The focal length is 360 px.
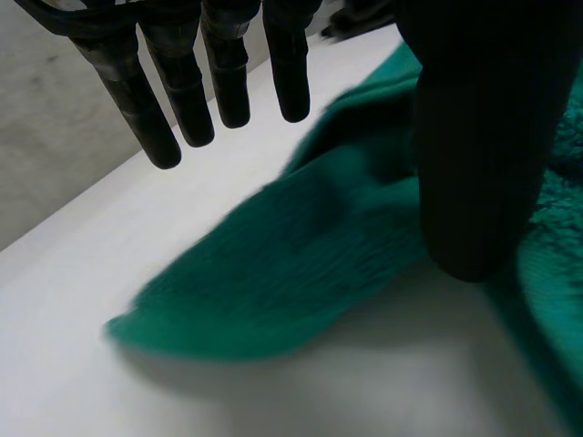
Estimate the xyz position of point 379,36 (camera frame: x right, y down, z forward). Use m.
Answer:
(0.115, -0.244, 0.469)

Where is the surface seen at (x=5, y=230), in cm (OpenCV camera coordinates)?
(-37.3, 1.2, 46.0)

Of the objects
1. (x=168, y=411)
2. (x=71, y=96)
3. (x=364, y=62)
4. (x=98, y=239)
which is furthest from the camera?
(x=71, y=96)

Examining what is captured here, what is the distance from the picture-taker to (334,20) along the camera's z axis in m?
0.564

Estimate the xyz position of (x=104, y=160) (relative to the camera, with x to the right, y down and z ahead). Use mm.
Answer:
(-292, -95, 551)

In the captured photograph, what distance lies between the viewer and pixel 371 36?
49.2 cm

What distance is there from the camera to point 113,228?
0.329m

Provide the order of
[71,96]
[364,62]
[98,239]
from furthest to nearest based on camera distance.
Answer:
[71,96], [364,62], [98,239]

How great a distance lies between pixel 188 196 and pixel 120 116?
345 millimetres

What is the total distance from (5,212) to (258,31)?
1.976 feet

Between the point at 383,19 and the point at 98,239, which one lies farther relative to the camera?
the point at 383,19

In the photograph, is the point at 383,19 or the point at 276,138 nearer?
the point at 276,138

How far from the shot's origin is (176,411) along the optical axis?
0.138 metres

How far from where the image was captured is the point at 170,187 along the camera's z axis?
352 mm

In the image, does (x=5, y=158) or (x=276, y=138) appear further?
(x=5, y=158)

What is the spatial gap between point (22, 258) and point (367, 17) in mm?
544

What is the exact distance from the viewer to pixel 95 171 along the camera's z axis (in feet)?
1.775

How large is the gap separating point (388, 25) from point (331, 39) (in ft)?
0.473

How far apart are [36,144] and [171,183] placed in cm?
26.6

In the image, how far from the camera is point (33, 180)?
48.2cm

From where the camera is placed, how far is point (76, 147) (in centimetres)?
52.0

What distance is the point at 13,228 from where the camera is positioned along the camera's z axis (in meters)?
0.466

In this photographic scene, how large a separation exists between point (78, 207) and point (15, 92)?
173 millimetres
